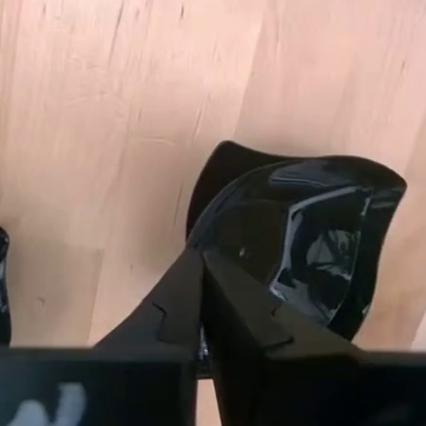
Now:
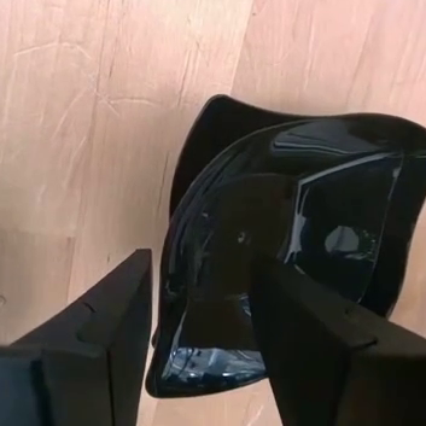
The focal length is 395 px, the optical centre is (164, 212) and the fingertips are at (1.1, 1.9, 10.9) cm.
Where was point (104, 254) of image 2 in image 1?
[128, 263]
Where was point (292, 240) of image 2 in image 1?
[284, 258]
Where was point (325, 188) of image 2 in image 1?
[310, 214]
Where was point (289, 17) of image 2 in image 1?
[281, 77]
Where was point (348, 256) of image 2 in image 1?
[327, 269]
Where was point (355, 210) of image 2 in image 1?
[334, 232]
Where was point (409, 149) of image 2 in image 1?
[376, 183]
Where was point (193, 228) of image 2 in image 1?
[203, 244]
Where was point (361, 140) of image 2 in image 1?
[338, 176]
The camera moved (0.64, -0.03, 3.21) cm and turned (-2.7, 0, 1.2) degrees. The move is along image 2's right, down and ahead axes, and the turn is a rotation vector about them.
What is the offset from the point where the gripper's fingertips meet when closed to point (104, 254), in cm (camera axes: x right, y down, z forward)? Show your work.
Same point in image 1: (128, 263)
Lens distortion: small
Without the rotation = (128, 263) rotated by (2.7, 0, -1.2) degrees = (129, 245)
Disparity in x = 129 - 104 = 25 px
Pixels from centre = 129 - 164 = -35 px
Depth = (focal length × move right - pixels from centre × move ahead) / disparity = (395 × 0.64 - (-35) × 3.21) / 25 = (252.8 - (-112.35)) / 25 = 365.15 / 25 = 14.6 cm
Right of the camera = (x - centre x) × depth / focal length = (104 - 164) × 14.6 / 395 = -2.2 cm
Down from the camera = (y - centre y) × depth / focal length = (254 - 212) × 14.6 / 395 = 1.6 cm
Offset = (right, down, depth) - fingertips = (-2.2, 1.6, 14.6) - (1.1, 1.9, 10.9) = (-3.3, -0.3, 3.7) cm
Between the fingers? no
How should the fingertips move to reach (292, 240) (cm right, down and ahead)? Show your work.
Same point in image 1: (284, 258)
Lens distortion: small
Without the rotation = (284, 258) rotated by (2.7, 0, -1.2) degrees = (284, 237)
Disparity in x = 284 - 292 = -8 px, too small to triangulate
Depth ≈ 12.7 cm
Right of the camera = (x - centre x) × depth / focal length = (292 - 164) × 12.7 / 395 = 4.1 cm
Down from the camera = (y - centre y) × depth / focal length = (240 - 212) × 12.7 / 395 = 0.9 cm
Offset = (right, down, depth) - fingertips = (4.1, 0.9, 12.7) - (1.1, 1.9, 10.9) = (3.0, -1.0, 1.8) cm
Between the fingers? no
